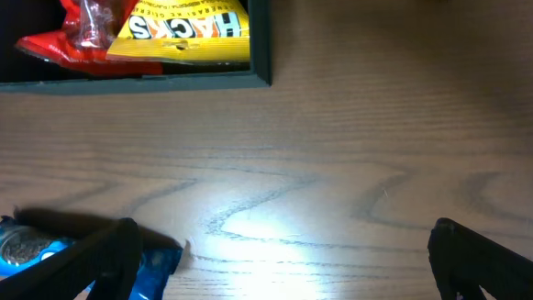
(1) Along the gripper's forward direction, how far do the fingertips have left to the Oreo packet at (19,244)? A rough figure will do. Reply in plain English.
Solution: Counting only the direction the gripper points, the Oreo packet at (19,244) is ahead of the jaw tips by 122 mm.
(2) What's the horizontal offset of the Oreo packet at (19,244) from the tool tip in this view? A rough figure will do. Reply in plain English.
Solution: Laterally, the Oreo packet at (19,244) lies away from the gripper tips by 233 mm left.
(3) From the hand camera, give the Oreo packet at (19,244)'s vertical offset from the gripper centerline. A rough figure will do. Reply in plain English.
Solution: The up/down offset of the Oreo packet at (19,244) from the tool axis, in the end effector's frame, is 126 mm down.
